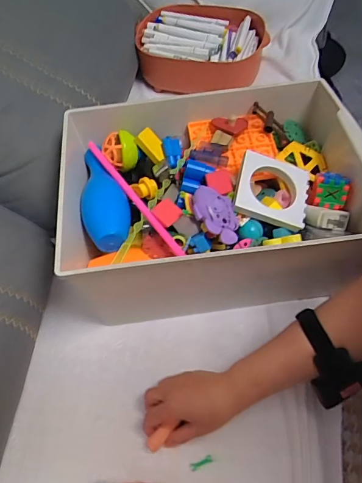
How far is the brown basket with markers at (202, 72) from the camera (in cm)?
89.3
